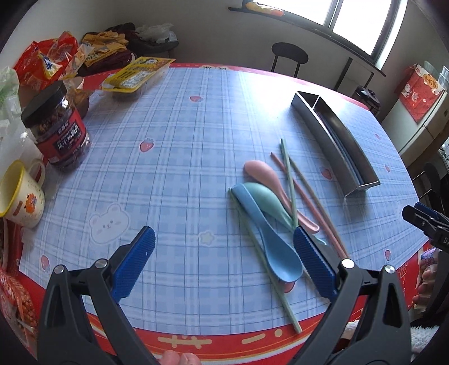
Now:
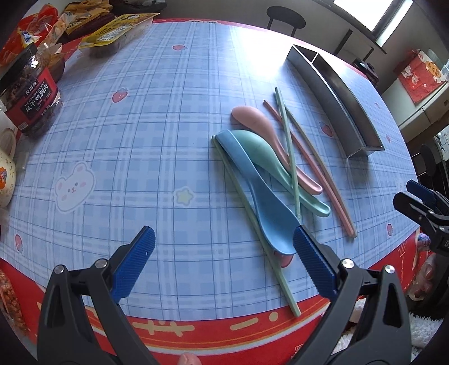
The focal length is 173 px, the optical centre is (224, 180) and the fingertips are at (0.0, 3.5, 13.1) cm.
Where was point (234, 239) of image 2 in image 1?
[246, 271]
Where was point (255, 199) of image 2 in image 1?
[263, 239]
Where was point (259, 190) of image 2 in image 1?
[266, 232]
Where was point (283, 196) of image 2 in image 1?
[286, 236]
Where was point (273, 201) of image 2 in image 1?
[278, 241]
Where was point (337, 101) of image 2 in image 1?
[335, 146]
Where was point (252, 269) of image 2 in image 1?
[261, 294]
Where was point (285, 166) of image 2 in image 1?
[288, 211]
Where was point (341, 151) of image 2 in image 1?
[339, 192]
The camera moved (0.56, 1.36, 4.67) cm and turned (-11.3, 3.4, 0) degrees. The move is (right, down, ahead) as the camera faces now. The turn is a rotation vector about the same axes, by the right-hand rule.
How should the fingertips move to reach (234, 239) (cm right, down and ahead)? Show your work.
Match in image 1: (246, 271)
Lens distortion: too large to triangulate
Depth ~ 15.9 cm
Right of the camera ~ 1.0 cm
Down from the camera ~ 5.7 cm
Offset = (right, down, depth) - fingertips = (1.0, 5.7, 15.9) - (0.0, 3.5, 13.1) = (1.0, 2.2, 2.8) cm
Between the fingers? no
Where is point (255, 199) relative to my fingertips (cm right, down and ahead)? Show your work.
Match in image 1: (263, 239)
Lens distortion: small
With the camera's turn undone = (263, 239) rotated by (11.3, -3.4, 0) degrees = (251, 202)
Shift in x = 251 - 255 = -4 px, too small to triangulate
Depth ~ 16.4 cm
Right of the camera = (x - centre x) * depth / focal length = (255 - 224) * 16.4 / 173 = 2.9 cm
Down from the camera = (y - centre y) * depth / focal length = (199 - 180) * 16.4 / 173 = 1.8 cm
Offset = (right, down, depth) - fingertips = (2.9, 1.8, 16.4) - (0.0, 3.5, 13.1) = (2.9, -1.7, 3.3) cm
Between the fingers? no
